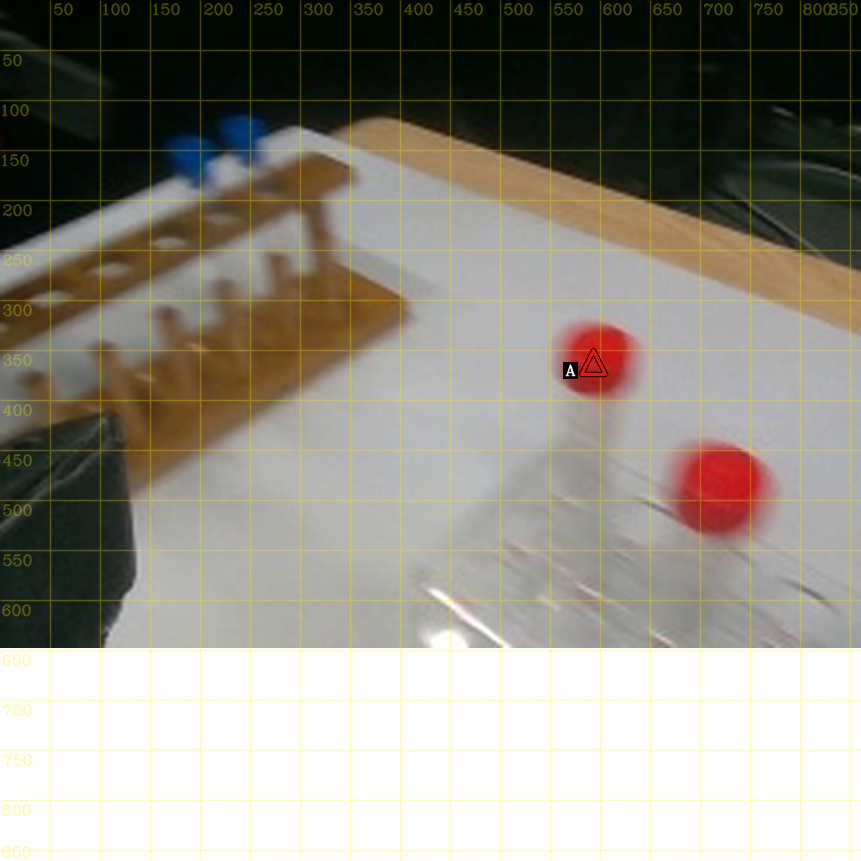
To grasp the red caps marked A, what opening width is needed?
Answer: 0.019m
